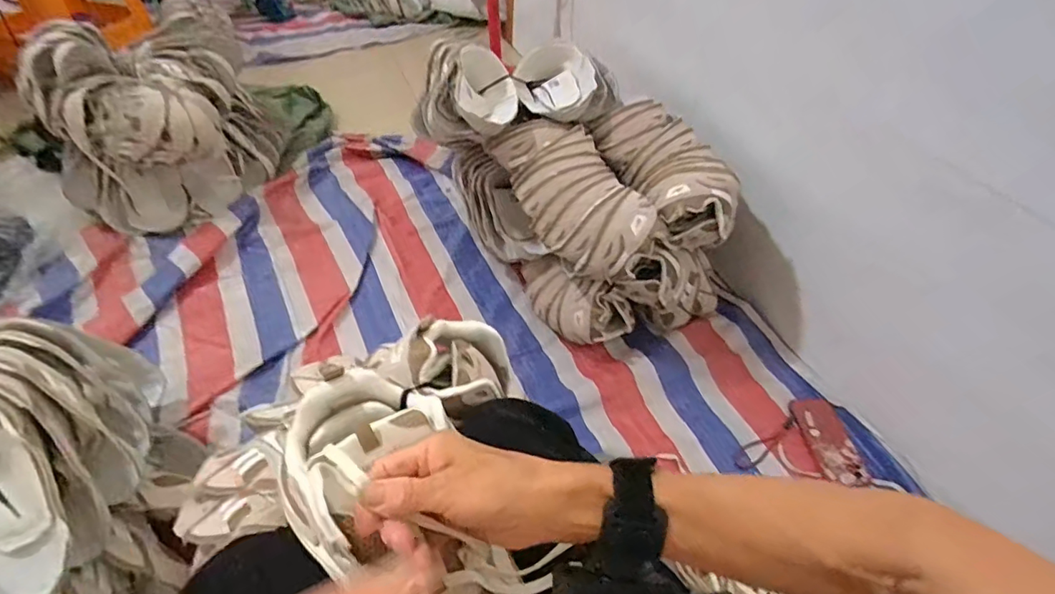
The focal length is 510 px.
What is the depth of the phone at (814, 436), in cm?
88.7
